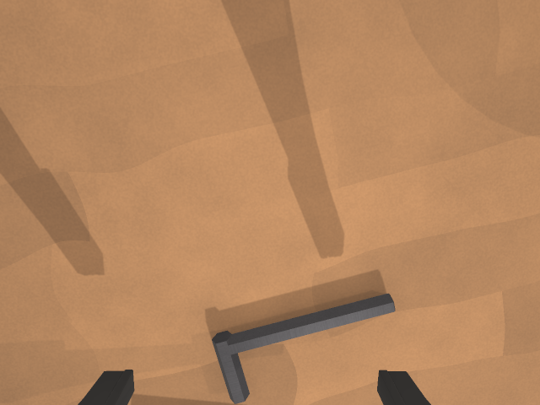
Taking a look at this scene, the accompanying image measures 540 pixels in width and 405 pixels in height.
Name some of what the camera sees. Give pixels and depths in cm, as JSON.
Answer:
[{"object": "hex key", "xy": [287, 331], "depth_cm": 11.2}]

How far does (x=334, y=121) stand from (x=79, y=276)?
0.09m

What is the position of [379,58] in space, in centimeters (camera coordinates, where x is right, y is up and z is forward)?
(3.2, 4.3, 10.3)

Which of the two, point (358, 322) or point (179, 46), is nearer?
point (179, 46)

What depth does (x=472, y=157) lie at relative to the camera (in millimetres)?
111

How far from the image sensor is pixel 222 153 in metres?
0.10

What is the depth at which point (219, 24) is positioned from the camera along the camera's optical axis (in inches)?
3.85

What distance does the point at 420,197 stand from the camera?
4.43 inches

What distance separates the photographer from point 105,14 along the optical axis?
95mm

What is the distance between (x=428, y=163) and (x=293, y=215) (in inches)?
1.82

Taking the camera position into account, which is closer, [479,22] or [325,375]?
[479,22]

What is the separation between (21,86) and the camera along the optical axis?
0.319ft

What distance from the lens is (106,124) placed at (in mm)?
101

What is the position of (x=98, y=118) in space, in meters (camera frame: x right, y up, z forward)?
(-0.050, 0.024, 0.100)

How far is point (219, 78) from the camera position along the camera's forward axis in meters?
0.10

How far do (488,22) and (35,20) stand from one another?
0.424 ft

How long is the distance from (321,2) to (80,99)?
0.243 feet
